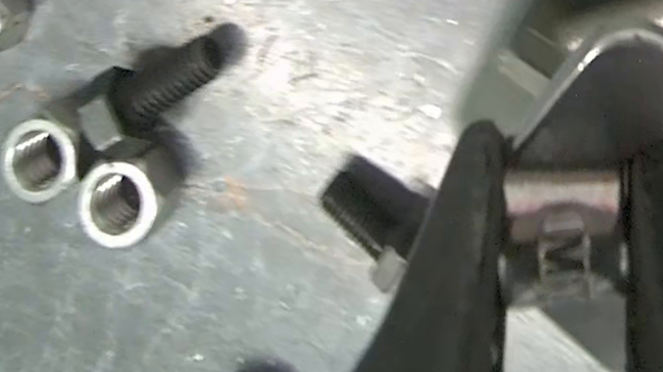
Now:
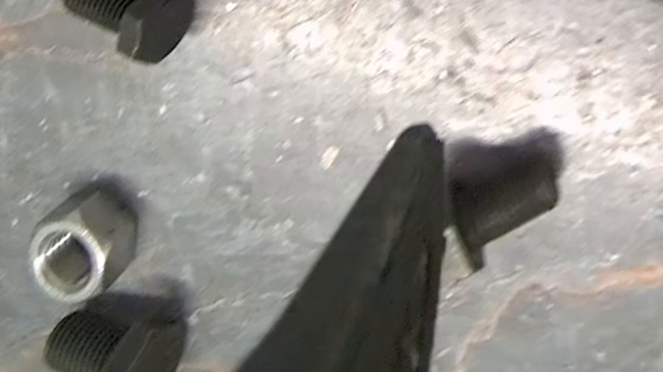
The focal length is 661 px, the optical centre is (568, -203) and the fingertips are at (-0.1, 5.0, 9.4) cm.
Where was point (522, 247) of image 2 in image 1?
out of view
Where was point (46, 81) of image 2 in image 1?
[258, 252]
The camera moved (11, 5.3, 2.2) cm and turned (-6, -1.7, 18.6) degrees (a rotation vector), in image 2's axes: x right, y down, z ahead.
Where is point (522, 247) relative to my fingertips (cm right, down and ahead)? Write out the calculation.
Same point in image 1: out of view, so can't triangulate
Depth by eye ≈ 18.7 cm
Right of the camera ≈ -1.3 cm
Down from the camera ≈ 12.0 cm
Offset = (right, down, depth) − fingertips = (-1.3, 12.0, 18.7) − (-0.1, 5.0, 9.4) = (-1.2, 7.0, 9.3) cm
Is that point where the fingertips would close? no
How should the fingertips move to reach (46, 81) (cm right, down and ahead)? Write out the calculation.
Same point in image 1: (258, 252)
Lens distortion: small
Corrected for the turn = (258, 252) rotated by (6, 1.7, -18.6) degrees = (439, 218)
Parallax in x = 439 − 46 = 393 px
Pixels from centre = 439 − 568 = -129 px
Depth = (focal length × move right − pixels from centre × move ahead) ÷ parallax = (661 × 11 − (-129) × 2.2) ÷ 393 = (7271 − (-283.8)) ÷ 393 = 7554.8 ÷ 393 = 19.2 cm
Right of the camera ≈ -15.2 cm
Down from the camera ≈ 7.8 cm
Offset = (right, down, depth) − fingertips = (-15.2, 7.8, 19.2) − (-0.1, 5.0, 9.4) = (-15.1, 2.8, 9.8) cm
Is that point where the fingertips would close? no
